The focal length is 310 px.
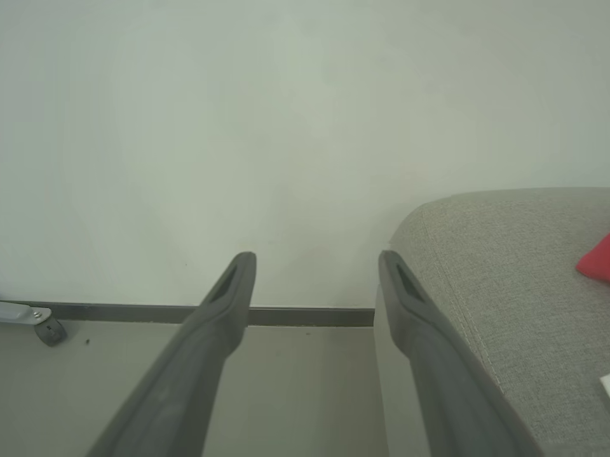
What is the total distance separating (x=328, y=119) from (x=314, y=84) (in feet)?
0.152

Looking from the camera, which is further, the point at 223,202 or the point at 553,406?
the point at 223,202

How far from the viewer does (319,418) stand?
46.9 centimetres

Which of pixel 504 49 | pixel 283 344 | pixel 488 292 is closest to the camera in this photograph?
pixel 488 292

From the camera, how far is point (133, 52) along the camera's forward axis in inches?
16.57

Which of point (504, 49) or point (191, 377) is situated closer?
point (191, 377)

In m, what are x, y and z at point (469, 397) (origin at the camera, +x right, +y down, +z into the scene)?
(0.034, 0.034, 0.058)

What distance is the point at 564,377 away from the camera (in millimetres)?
157

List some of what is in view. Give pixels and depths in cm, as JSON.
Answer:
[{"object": "seat", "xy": [526, 266], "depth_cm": 23.4}]

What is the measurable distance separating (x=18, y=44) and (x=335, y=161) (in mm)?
452

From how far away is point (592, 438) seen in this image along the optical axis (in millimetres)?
130

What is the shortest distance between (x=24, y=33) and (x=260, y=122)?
32.6 cm

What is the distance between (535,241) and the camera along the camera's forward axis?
10.03 inches

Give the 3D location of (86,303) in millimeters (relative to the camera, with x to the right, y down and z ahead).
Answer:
(-467, 160, 678)

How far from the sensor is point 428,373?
6.6cm

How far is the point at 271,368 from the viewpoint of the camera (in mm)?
553

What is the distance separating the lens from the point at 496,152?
0.412 m

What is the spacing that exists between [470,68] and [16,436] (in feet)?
2.833
